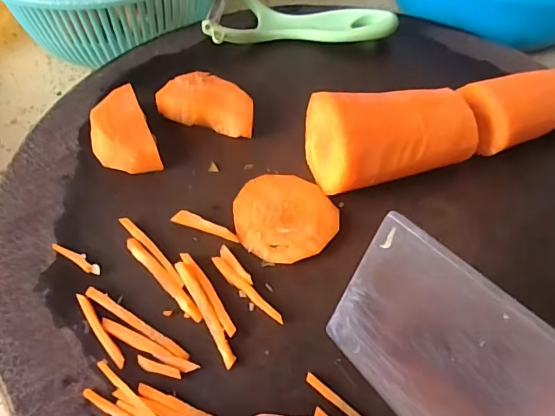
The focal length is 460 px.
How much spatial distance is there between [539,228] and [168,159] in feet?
0.611

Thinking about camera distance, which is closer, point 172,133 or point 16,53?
point 172,133

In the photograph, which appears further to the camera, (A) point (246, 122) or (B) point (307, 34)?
(B) point (307, 34)

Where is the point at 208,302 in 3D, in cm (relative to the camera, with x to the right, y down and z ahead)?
(-2.9, 3.9, 19.0)

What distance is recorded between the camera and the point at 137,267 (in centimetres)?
20.2

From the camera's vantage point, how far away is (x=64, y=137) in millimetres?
253

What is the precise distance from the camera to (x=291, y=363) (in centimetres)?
18.1

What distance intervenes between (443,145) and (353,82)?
0.089 m

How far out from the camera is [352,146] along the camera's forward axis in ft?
0.662

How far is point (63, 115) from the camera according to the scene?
263 millimetres

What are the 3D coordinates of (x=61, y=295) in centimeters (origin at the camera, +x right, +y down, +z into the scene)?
(-9.3, 3.8, 19.4)

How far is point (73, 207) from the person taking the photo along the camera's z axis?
22.5 centimetres

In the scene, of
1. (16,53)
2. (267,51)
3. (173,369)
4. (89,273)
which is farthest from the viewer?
(16,53)

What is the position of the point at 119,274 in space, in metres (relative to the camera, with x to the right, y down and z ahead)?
(-0.070, 0.029, 0.201)

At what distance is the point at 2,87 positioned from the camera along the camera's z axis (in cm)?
34.1

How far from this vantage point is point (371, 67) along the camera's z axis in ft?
0.992

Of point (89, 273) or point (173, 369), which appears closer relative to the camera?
point (173, 369)

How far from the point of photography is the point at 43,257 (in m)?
0.204

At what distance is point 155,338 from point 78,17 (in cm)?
25.6

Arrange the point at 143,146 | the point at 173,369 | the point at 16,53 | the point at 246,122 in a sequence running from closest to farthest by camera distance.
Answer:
the point at 173,369 < the point at 143,146 < the point at 246,122 < the point at 16,53

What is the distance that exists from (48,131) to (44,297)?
0.348 feet

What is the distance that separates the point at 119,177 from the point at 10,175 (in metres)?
0.058

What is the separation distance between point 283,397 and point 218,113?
149mm
